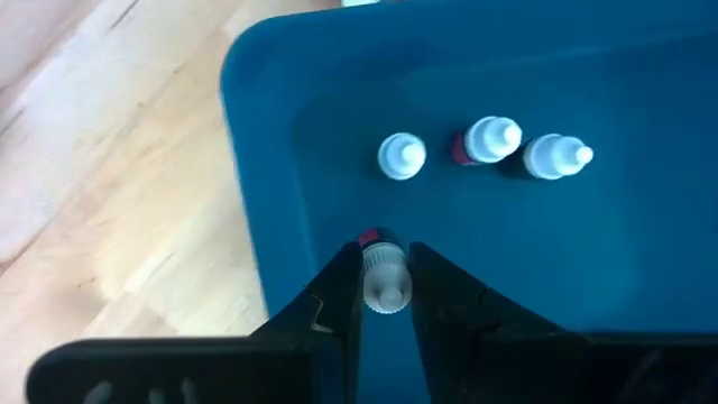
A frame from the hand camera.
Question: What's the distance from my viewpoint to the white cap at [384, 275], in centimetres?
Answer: 9.6

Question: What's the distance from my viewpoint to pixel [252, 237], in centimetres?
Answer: 10.6

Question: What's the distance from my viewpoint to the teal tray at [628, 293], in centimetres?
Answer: 18.5

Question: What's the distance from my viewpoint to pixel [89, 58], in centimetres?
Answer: 16.4

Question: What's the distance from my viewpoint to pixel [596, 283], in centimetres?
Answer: 18.4

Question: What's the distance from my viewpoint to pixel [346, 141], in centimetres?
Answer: 17.1

